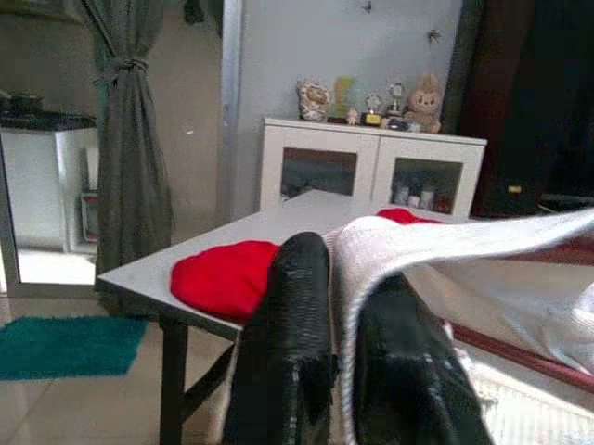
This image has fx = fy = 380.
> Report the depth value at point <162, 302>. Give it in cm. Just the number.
42.3
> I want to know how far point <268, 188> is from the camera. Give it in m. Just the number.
1.176
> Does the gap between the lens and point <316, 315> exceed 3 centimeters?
yes
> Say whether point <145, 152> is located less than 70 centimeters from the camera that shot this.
no
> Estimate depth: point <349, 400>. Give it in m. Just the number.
0.063
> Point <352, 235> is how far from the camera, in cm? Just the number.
9.3
